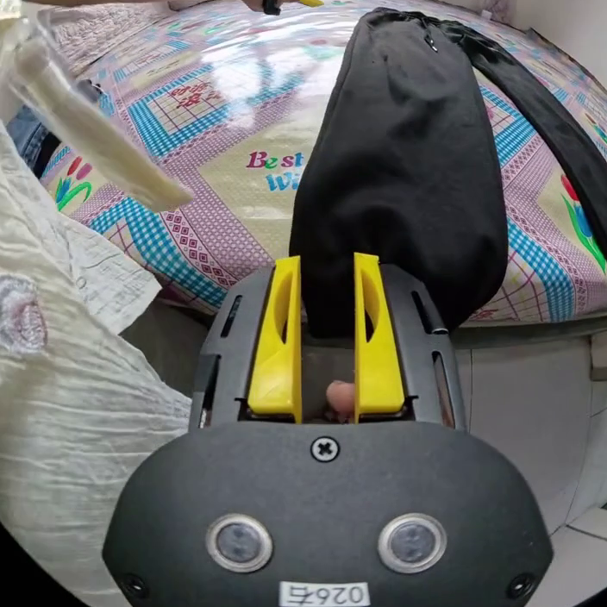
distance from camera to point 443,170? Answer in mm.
185
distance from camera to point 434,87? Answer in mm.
224
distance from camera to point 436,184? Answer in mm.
181
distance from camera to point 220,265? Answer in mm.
191
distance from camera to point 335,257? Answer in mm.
169
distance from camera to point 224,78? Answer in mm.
264
